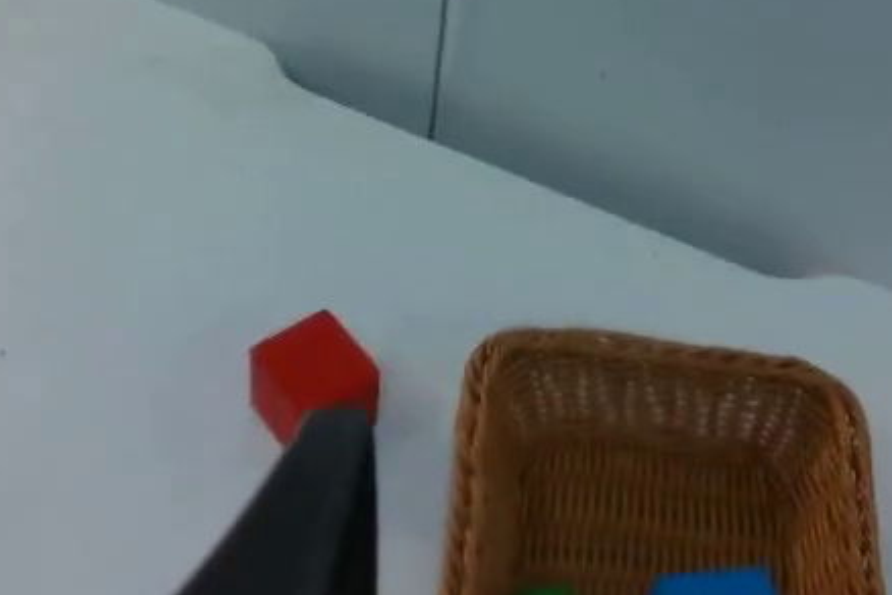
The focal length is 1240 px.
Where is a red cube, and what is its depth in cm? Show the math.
Pixel: (314, 371)
Edges: (252, 390), (373, 361)
Size in the image = sqrt((373 - 252)**2 + (390 - 361)**2) = 124 px
Physical size ~ 6.4 cm
Depth = focal length * physical size / size in the image = 1240 * 6.4 / 124 = 64.0 cm
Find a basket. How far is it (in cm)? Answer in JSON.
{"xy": [477, 483], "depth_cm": 55.6}
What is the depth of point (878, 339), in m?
0.726
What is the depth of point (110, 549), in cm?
58.3
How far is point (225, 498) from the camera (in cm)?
60.9
